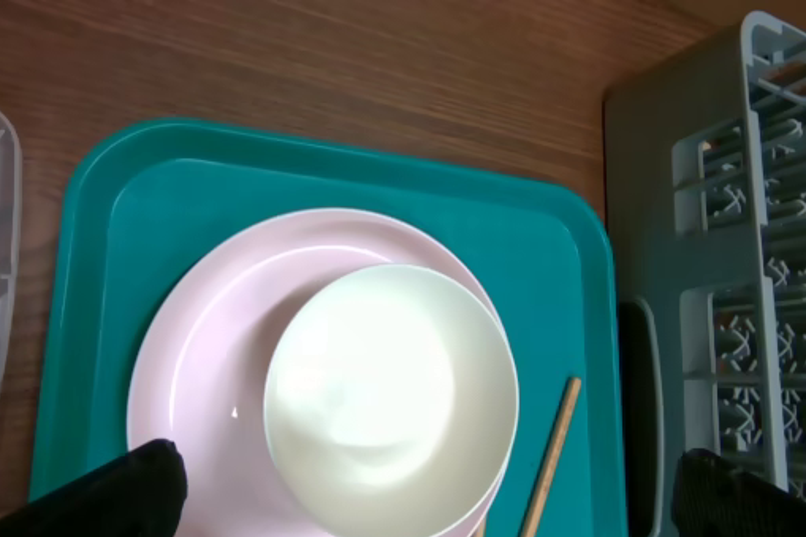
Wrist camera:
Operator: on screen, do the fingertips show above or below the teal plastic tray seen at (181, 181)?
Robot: Below.
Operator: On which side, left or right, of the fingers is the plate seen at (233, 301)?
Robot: Left.
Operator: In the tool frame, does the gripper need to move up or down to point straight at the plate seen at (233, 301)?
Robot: Down.
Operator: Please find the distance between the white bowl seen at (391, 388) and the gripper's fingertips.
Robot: Around 17.5 centimetres.
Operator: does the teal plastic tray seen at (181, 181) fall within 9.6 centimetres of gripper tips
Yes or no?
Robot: No.
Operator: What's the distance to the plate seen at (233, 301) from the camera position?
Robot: Around 23.6 centimetres.
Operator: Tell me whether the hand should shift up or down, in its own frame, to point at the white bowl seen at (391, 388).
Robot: Down.
